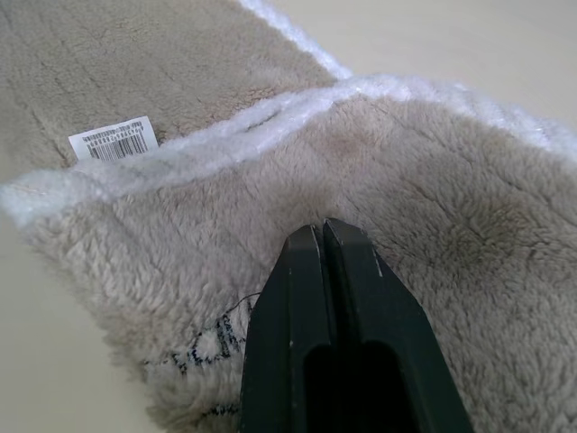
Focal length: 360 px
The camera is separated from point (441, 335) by 78 mm.
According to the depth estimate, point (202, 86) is 126 mm from the camera.
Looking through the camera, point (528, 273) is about 84 mm away.
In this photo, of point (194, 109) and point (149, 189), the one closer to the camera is point (149, 189).
